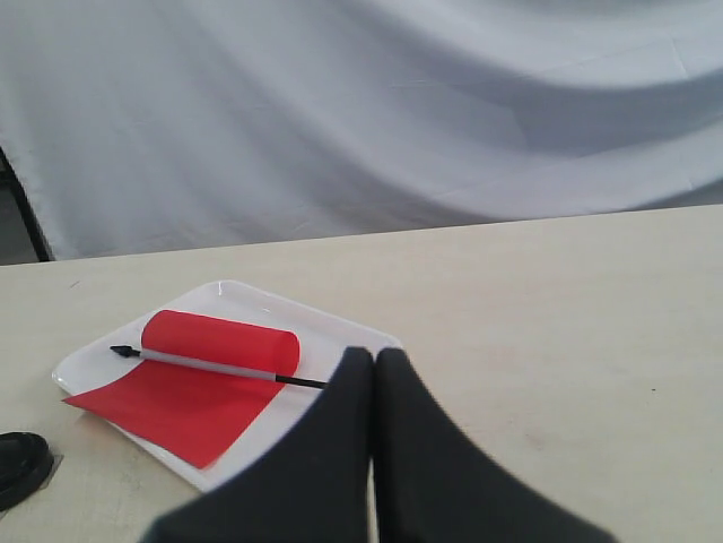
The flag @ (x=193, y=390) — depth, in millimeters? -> around 458 millimeters
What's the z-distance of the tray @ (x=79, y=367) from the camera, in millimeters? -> around 509 millimeters
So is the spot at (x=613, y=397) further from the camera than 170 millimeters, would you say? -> yes
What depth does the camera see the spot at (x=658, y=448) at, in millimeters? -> around 367 millimeters
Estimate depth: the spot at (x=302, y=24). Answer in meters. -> around 1.069 meters
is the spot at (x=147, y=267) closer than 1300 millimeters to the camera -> yes
